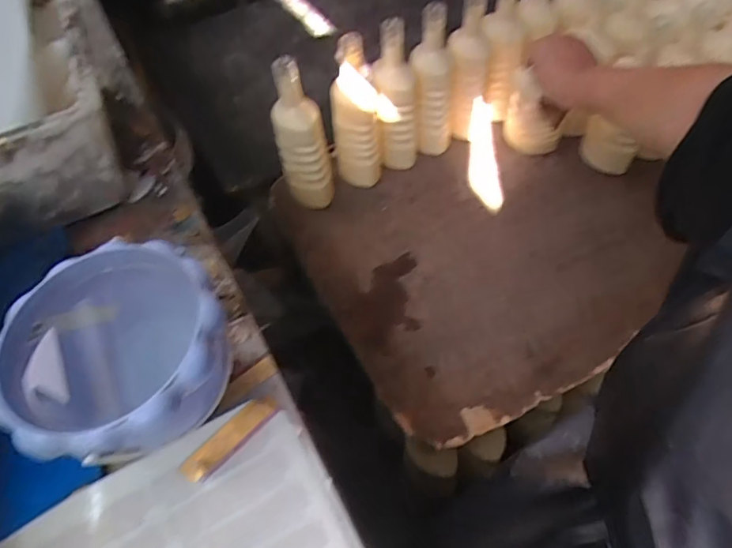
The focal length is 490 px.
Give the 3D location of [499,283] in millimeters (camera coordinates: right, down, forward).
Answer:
(214, 16, 780)

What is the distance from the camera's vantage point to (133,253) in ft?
1.234

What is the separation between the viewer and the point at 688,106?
1.453 ft

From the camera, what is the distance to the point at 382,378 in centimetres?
71.2

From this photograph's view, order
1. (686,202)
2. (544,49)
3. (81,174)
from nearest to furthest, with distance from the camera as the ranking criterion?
(686,202), (81,174), (544,49)

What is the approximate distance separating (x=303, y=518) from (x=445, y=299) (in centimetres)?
46.0

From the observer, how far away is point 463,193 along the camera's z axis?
894 millimetres

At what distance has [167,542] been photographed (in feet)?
1.182

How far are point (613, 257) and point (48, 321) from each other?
757 millimetres

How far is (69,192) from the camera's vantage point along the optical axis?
504 millimetres

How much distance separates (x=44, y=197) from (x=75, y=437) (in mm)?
303

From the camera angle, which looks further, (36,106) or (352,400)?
(352,400)

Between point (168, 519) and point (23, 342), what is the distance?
0.170m

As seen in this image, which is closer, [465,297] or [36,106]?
[36,106]

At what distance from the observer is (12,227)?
513mm

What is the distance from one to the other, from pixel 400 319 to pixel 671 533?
54.9cm

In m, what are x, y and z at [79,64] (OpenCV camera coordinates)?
(-0.282, -0.206, 0.480)

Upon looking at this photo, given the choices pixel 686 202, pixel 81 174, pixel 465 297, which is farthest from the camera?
pixel 465 297

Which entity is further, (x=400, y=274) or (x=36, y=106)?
(x=400, y=274)

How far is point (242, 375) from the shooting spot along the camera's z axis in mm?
433

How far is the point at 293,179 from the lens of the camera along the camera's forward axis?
2.732 ft

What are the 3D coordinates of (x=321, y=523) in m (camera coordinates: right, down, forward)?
(-0.033, 0.185, 0.360)

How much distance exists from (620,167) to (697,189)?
0.621 m
